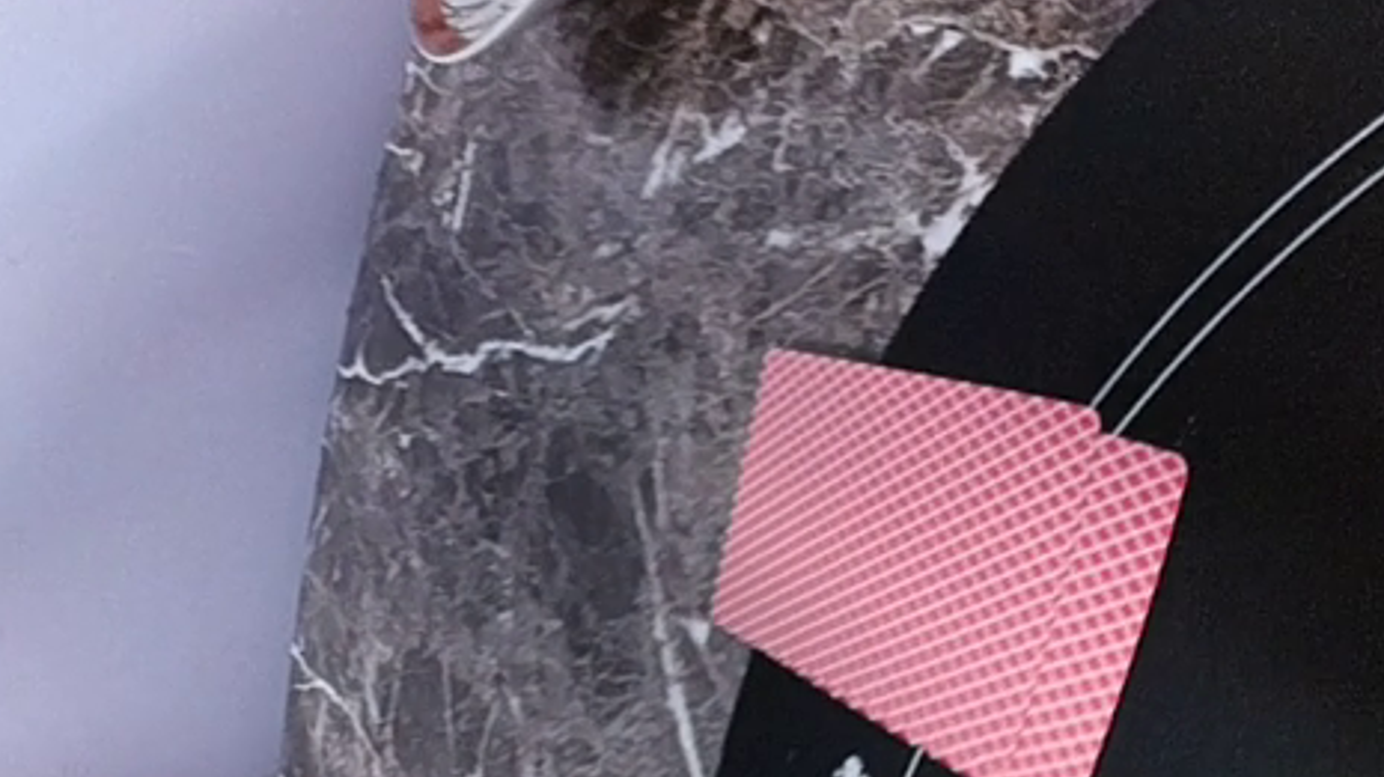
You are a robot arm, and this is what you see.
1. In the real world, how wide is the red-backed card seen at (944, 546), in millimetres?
65 millimetres
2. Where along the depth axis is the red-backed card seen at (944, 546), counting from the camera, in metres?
0.179 metres
